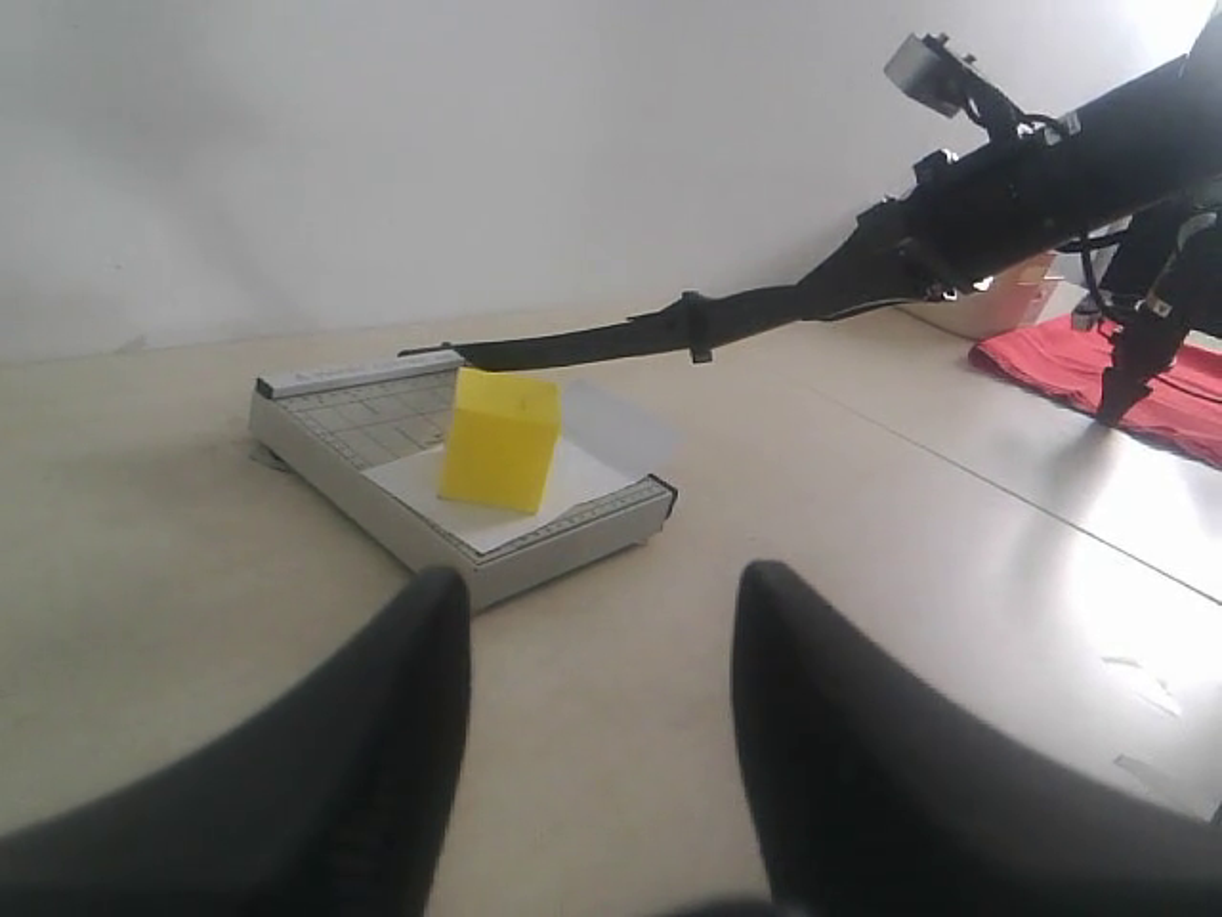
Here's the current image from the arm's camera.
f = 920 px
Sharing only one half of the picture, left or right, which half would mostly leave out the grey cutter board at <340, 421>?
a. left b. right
b
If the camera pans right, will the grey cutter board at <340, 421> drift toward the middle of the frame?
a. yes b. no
b
